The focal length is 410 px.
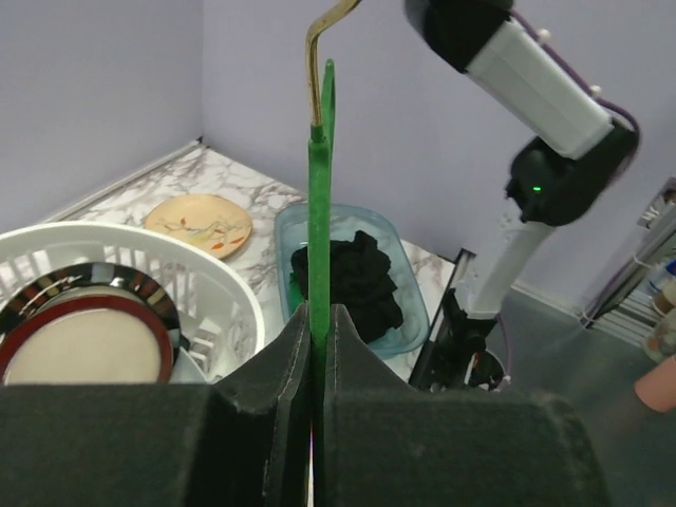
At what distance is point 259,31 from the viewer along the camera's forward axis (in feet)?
2.91

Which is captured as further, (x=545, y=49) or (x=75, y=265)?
(x=75, y=265)

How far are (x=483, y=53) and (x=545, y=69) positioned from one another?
6.7 cm

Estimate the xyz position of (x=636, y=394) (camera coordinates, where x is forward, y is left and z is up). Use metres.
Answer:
(0.778, -0.563, -0.259)

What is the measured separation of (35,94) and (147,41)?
247 mm

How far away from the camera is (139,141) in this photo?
919 mm

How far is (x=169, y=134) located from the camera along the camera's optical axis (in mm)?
994

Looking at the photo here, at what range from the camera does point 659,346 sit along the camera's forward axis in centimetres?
82.3

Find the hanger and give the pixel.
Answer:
[317,210]

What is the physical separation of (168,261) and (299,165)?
0.52 meters

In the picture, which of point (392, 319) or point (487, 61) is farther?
point (392, 319)

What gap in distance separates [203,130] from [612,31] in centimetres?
92.4

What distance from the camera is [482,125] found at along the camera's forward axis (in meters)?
0.80

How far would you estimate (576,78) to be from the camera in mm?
396

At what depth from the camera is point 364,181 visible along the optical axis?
986 mm

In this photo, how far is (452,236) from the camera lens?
97.1cm

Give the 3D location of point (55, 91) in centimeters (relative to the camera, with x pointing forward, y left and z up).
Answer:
(69.8, 48.7, 28.5)

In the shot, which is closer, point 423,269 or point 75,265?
point 75,265
